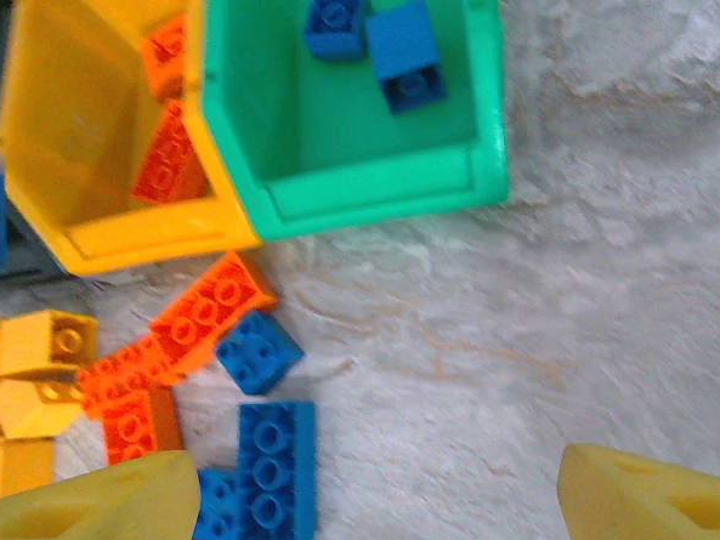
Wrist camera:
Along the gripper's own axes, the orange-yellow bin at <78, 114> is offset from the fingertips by seventeen centimetres to the left, five centimetres up and twenty-two centimetres forward.
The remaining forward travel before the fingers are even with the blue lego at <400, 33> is nineteen centimetres.
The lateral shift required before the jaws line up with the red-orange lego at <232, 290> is seven centimetres to the left.
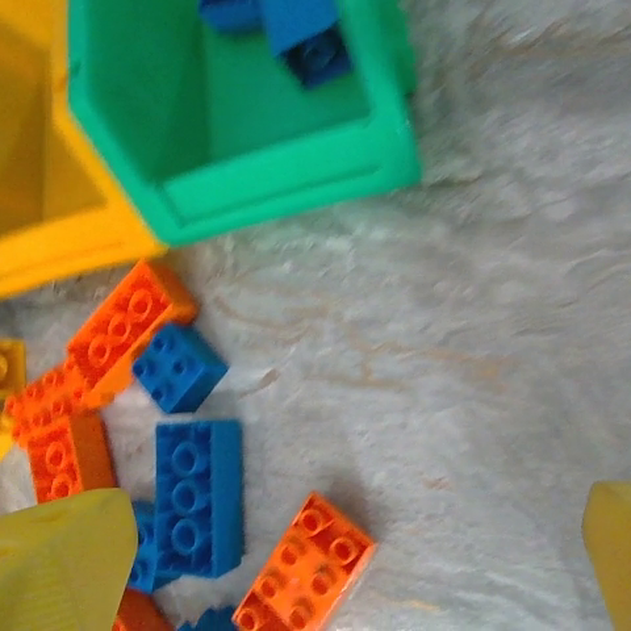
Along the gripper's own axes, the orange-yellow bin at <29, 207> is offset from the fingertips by nineteen centimetres to the left, zero centimetres up and twenty-two centimetres forward.
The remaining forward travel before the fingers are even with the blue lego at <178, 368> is thirteen centimetres.
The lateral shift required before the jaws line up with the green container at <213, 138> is seven centimetres to the left.
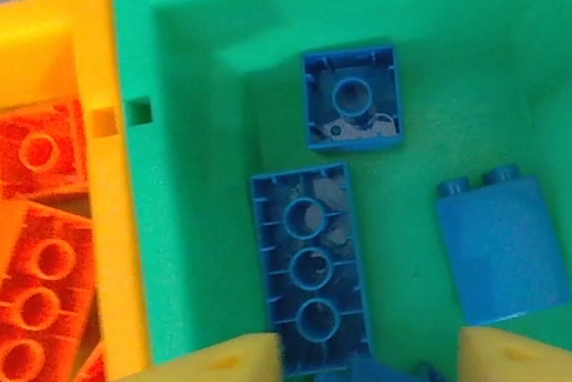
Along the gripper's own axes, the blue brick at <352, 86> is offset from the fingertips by zero centimetres to the left, two centimetres up and ten centimetres forward.
